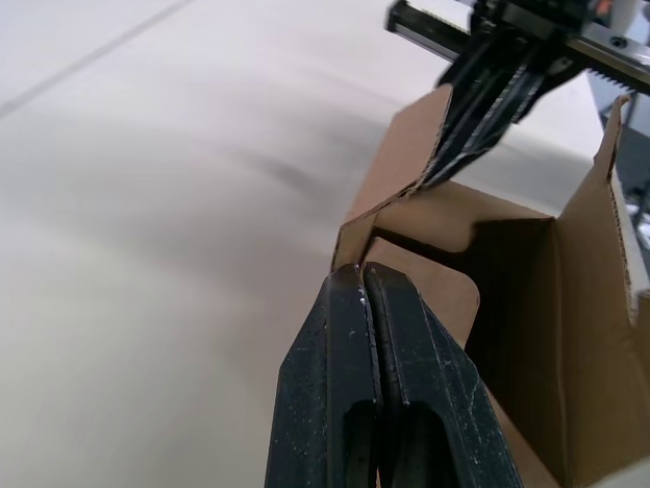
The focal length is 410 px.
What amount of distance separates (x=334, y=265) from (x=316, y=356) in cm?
4.4

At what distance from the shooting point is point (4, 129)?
0.19 m

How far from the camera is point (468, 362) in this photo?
0.06 meters

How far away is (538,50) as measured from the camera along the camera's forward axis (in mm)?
149

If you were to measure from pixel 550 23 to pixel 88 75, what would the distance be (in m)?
0.23

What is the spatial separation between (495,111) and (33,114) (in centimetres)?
21.4

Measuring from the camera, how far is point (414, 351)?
63 mm

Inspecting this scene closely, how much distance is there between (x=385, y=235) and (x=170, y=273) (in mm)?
86

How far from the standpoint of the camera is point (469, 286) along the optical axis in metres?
0.11

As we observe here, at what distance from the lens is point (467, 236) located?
0.452 ft

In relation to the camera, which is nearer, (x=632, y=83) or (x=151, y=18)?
(x=632, y=83)

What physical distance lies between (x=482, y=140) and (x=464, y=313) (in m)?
0.06

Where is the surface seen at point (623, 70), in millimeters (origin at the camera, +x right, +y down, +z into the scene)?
(110, -64, 150)

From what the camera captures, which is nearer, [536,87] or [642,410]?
[642,410]

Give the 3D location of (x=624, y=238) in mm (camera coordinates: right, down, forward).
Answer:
(62, -1, 84)

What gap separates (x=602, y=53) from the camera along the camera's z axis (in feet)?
0.50

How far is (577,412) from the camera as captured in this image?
0.281 feet

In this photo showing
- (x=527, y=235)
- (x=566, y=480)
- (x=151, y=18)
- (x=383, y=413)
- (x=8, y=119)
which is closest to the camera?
(x=383, y=413)

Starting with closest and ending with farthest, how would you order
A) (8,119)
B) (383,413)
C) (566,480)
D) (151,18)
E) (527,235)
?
(383,413) < (566,480) < (527,235) < (8,119) < (151,18)

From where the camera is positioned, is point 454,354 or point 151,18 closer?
point 454,354

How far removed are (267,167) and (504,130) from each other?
117 millimetres

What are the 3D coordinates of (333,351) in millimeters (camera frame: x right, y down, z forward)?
(1, 16, 63)

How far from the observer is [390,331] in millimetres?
66
